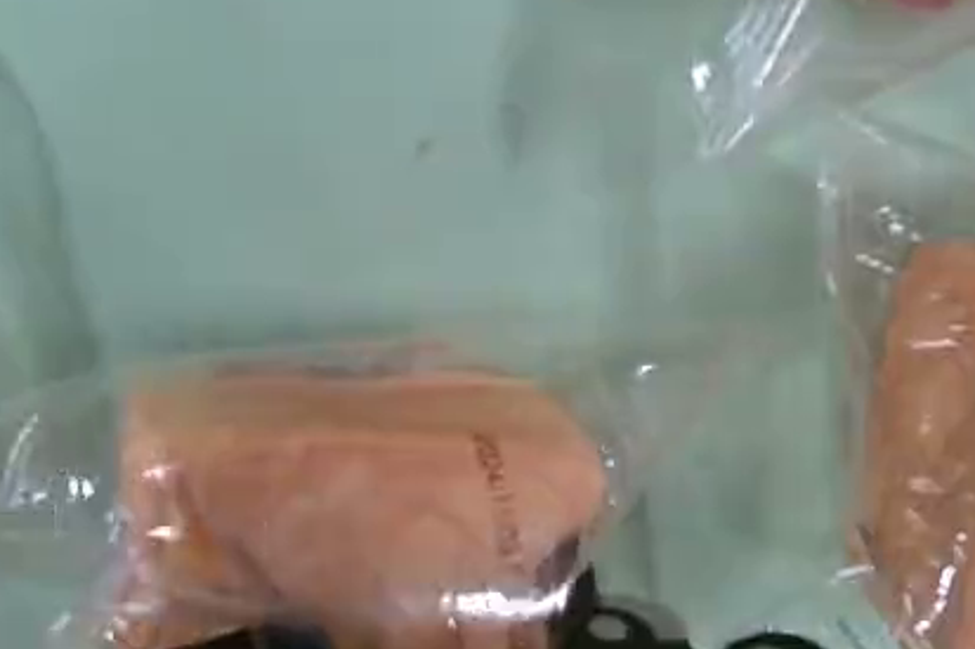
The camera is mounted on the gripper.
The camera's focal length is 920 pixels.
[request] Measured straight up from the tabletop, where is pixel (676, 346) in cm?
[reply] About 0.0 cm
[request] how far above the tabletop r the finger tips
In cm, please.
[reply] About 2.0 cm
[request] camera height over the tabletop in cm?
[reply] About 15.8 cm
